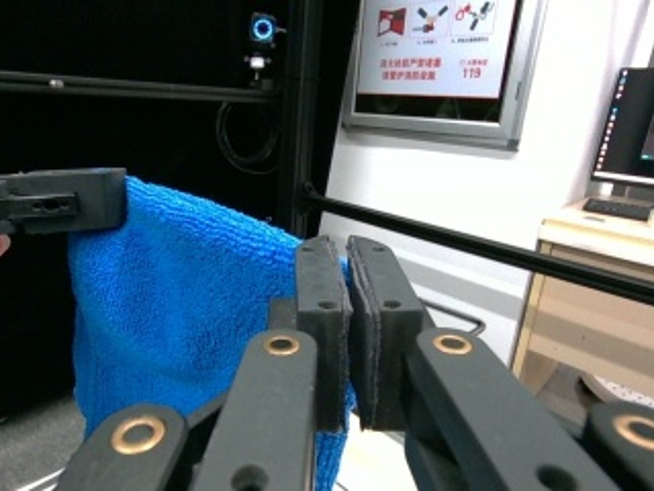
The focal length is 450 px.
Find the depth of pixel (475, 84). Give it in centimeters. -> 130.8 centimeters.
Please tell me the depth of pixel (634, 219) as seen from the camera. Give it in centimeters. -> 129.0 centimeters.
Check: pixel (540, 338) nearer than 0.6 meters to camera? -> No.
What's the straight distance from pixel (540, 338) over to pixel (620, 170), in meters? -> 0.614 meters.
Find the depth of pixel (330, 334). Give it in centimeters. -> 8.0 centimeters.
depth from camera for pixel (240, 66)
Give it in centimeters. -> 136.3 centimeters.
